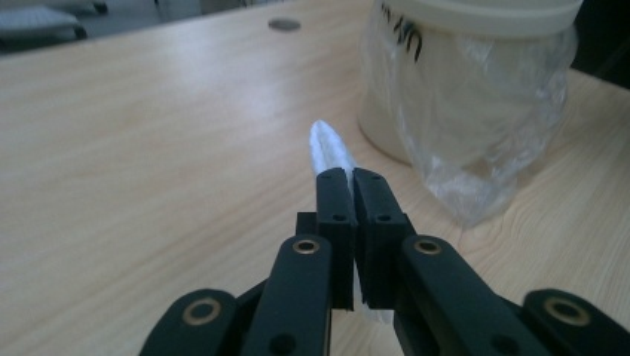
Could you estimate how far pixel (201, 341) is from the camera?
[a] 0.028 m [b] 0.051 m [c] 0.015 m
b
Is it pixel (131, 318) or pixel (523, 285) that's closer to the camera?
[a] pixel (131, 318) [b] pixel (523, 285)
a
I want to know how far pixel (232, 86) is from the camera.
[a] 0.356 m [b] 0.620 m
a
